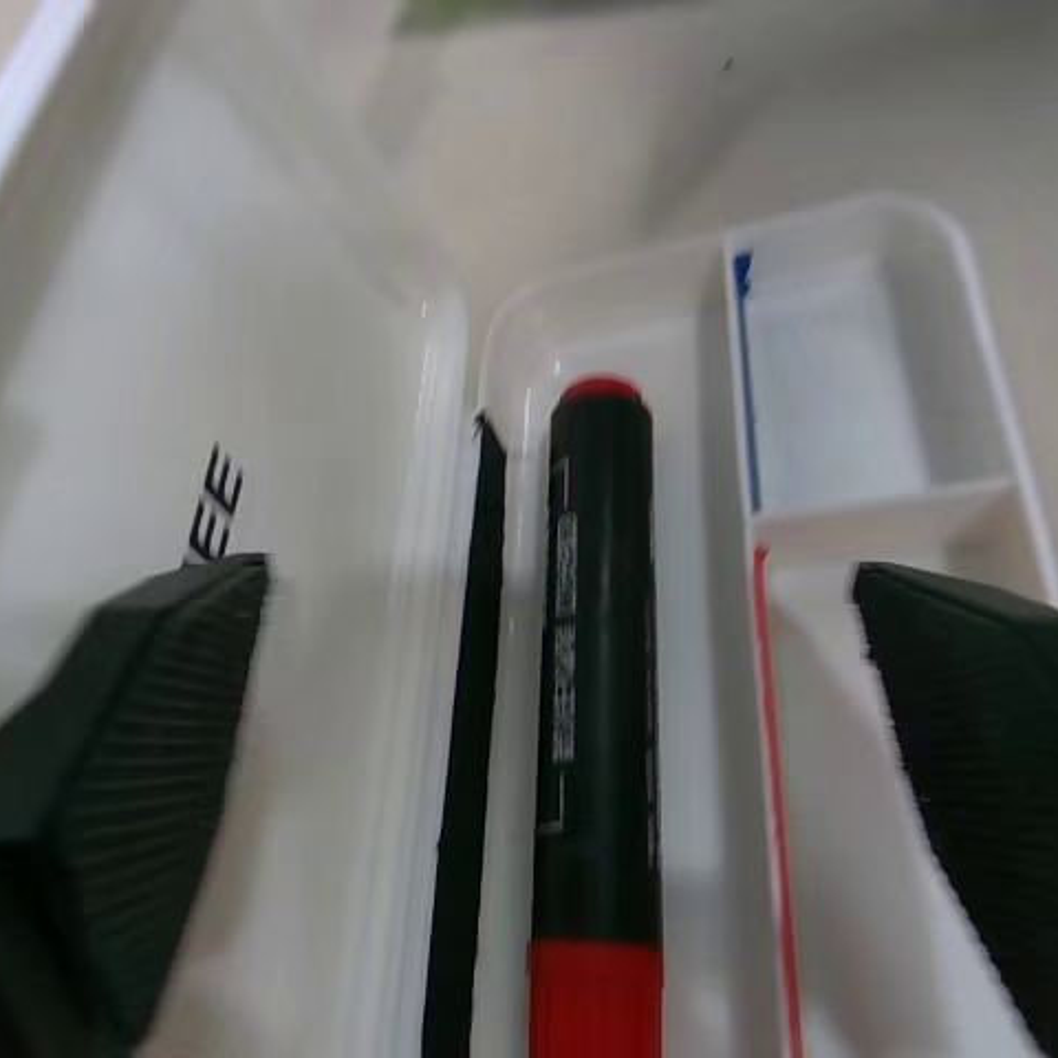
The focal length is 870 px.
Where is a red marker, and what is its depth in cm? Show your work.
Pixel: (596, 726)
Opposite edges: (541, 716), (655, 716)
Size in the image = 655 - 541 = 114 px
Actual size: about 1.9 cm
Distance from the camera = focal length * actual size / size in the image = 870 * 1.9 / 114 = 14.5 cm
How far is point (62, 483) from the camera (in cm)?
10.1
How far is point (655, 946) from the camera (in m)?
0.131
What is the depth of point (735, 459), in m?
0.175
